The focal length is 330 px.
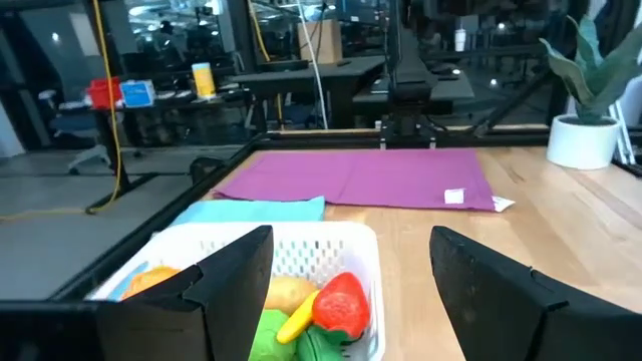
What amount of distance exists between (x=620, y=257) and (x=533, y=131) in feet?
1.42

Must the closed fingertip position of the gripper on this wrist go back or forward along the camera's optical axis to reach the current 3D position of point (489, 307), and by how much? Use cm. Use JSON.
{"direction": "back", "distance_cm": 3.6}

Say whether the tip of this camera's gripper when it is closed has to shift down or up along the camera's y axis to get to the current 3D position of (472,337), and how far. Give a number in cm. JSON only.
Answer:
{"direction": "down", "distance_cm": 1.9}

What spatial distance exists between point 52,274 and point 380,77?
2.08 meters

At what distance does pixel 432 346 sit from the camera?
263 mm

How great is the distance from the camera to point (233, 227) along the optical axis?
0.982 ft

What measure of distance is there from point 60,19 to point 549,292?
15.430 feet

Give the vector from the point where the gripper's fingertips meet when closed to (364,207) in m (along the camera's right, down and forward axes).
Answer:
(0.052, 0.016, 0.386)

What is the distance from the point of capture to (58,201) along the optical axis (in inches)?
110.13

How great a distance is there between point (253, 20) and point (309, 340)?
1149 mm

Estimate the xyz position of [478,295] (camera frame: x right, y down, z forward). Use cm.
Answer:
(3.7, 2.7, 7.7)

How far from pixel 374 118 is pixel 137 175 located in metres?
2.90

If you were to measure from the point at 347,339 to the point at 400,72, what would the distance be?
1.850 ft

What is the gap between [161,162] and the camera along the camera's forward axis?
11.328 ft

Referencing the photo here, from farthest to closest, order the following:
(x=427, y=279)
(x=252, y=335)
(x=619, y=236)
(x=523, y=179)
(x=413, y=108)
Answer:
(x=413, y=108), (x=523, y=179), (x=619, y=236), (x=427, y=279), (x=252, y=335)

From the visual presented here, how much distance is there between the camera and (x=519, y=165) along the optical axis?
59.3 centimetres

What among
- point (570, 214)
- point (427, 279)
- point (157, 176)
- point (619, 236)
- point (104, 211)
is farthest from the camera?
point (157, 176)

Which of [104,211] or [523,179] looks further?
[104,211]

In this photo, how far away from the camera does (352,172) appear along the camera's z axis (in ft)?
2.02

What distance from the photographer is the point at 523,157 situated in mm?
628

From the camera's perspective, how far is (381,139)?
2.384 feet

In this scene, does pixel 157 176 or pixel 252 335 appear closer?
pixel 252 335

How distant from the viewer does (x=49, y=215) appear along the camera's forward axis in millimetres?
2541

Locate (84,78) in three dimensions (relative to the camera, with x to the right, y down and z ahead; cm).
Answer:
(-264.6, -116.4, 354.7)

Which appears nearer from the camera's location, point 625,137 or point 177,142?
point 625,137

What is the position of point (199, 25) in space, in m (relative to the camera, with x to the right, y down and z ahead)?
(-1.272, -1.611, 3.276)

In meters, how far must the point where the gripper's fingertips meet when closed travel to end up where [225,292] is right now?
0.05
